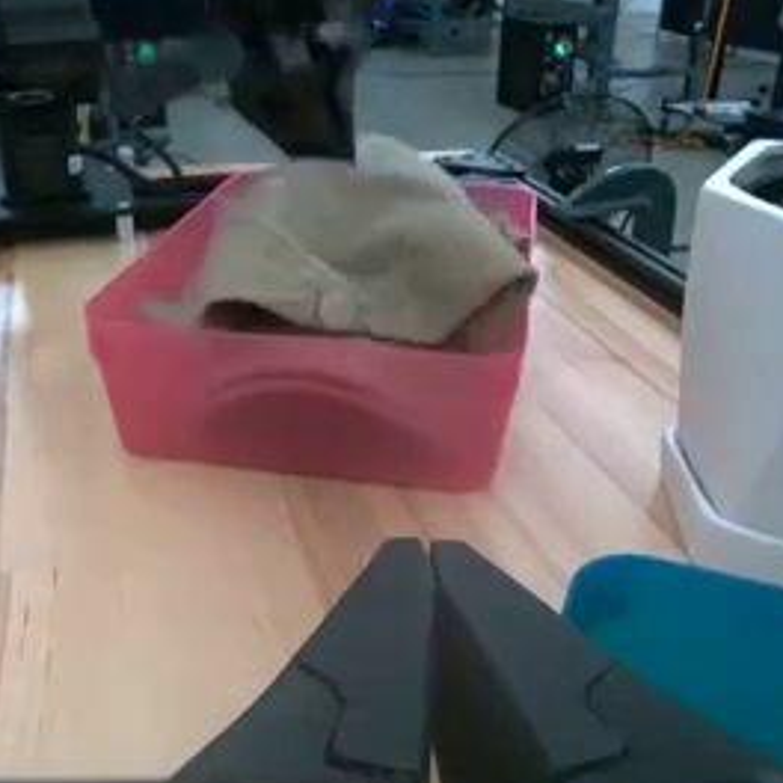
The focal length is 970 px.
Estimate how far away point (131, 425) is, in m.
0.432
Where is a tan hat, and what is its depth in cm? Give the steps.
Location: (357, 250)
Edge pixels: (223, 224), (521, 252)
Span in the image = sqrt((521 - 223)^2 + (252 - 224)^2) = 299 px
Real span: about 13.3 cm
Distance from the camera = focal length * real span / span in the image = 970 * 13.3 / 299 = 43.1 cm
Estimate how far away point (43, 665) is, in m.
0.314
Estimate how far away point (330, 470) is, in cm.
42.0
